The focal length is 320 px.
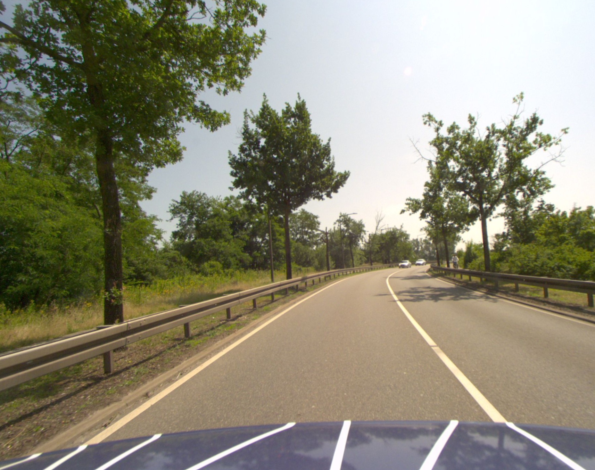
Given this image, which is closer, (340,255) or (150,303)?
(150,303)

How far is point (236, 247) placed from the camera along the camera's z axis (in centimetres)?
3826

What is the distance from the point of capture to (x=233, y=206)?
47025 mm

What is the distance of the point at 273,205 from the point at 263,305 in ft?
25.8

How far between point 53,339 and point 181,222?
2984 cm

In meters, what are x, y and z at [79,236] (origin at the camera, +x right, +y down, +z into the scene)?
(-9.23, 0.17, 15.51)

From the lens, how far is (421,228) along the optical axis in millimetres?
36042

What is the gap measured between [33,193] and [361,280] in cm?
1906

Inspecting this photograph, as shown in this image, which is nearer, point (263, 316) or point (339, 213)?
point (263, 316)

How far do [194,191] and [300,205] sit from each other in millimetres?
23081

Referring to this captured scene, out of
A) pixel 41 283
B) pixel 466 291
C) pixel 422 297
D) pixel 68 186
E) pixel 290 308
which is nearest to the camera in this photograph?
pixel 290 308

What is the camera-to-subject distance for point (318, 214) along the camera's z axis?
2648 inches

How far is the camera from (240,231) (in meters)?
44.9

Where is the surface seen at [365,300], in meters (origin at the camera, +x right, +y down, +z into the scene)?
(2.82, 2.64, 12.40)

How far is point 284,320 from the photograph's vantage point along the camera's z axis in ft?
30.1

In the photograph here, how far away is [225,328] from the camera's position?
8015mm

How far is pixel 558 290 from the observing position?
7.58 meters

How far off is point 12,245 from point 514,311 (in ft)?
59.9

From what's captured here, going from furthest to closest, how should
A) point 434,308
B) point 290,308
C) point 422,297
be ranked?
point 422,297 → point 290,308 → point 434,308

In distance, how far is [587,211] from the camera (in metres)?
16.5

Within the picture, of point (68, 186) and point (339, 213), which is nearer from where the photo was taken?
point (68, 186)

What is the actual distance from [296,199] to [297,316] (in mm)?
9671

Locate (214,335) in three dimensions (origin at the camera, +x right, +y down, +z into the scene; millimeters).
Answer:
(-1746, 2211, 7151)
